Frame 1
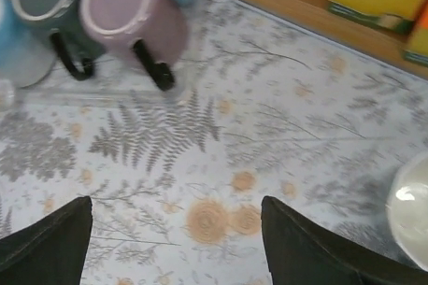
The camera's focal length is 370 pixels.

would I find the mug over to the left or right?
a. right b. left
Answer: b.
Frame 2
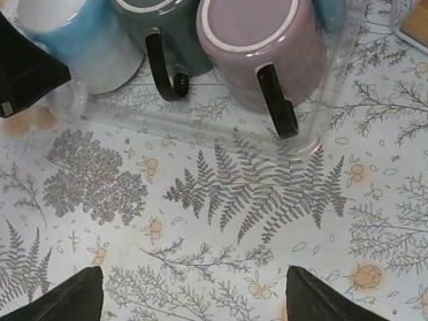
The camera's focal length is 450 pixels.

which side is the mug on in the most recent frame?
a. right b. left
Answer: b.
